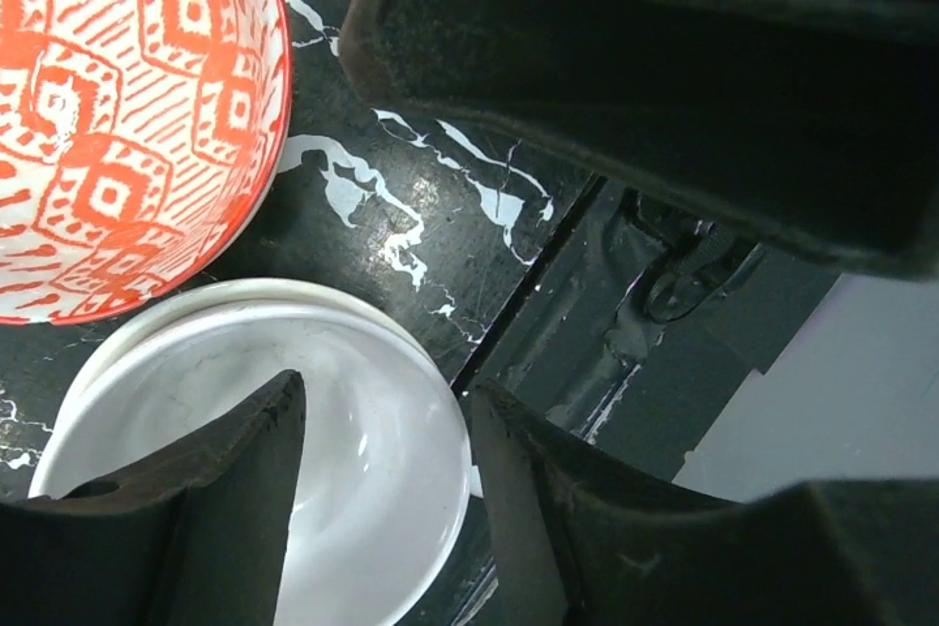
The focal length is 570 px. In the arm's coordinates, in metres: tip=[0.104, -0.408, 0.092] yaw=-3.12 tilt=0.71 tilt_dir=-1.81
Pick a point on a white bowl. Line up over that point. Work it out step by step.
White bowl: pixel (380, 501)
Spot straight below the gripper: (383, 381)
Error right in the picture ≈ 0.000 m
Error up in the picture ≈ -0.037 m
Picture right, in the arm's axes = (cos(yaw), sin(yaw)) = (cos(-3.12), sin(-3.12)) = (-1.000, -0.022)
Picture up, in the arm's axes = (-sin(yaw), cos(yaw)) = (0.022, -1.000)
Move = error right × picture right + error up × picture up = 0.000 × (-1.000, -0.022) + (-0.037) × (0.022, -1.000) = (-0.001, 0.037) m
New position = tip + move = (0.104, -0.408) + (-0.001, 0.037) = (0.103, -0.371) m
Length of the move = √((-0.001)² + 0.037²) = 0.037 m
Already lined up (within 0.02 m)? 0.037 ≥ 0.02, so no
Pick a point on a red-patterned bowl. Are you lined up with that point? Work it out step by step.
Red-patterned bowl: pixel (69, 123)
Spot straight below the gripper: (383, 381)
Error right in the picture ≈ -0.084 m
Error up in the picture ≈ 0.071 m
Picture right, in the arm's axes = (cos(yaw), sin(yaw)) = (cos(-3.12), sin(-3.12)) = (-1.000, -0.022)
Picture up, in the arm's axes = (-sin(yaw), cos(yaw)) = (0.022, -1.000)
Move = error right × picture right + error up × picture up = -0.084 × (-1.000, -0.022) + 0.071 × (0.022, -1.000) = (0.086, -0.069) m
New position = tip + move = (0.104, -0.408) + (0.086, -0.069) = (0.190, -0.477) m
Length of the move = √(0.086² + (-0.069)²) = 0.110 m
Lined up (within 0.02 m)? 0.110 ≥ 0.02, so no
